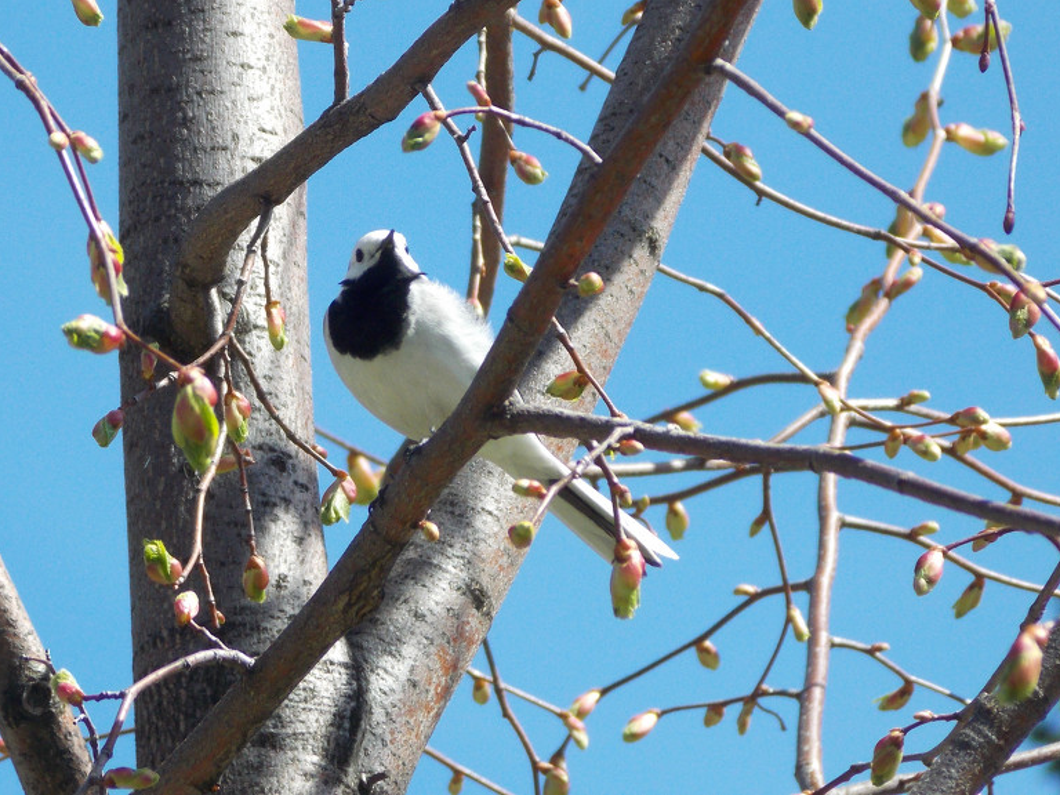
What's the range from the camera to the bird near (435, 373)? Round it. About 77 centimetres.
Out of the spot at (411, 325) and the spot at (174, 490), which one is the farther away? The spot at (411, 325).
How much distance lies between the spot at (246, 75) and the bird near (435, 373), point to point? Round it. About 18 centimetres.
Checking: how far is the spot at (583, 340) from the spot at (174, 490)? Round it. About 12 centimetres.
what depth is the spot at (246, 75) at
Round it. About 63 centimetres.
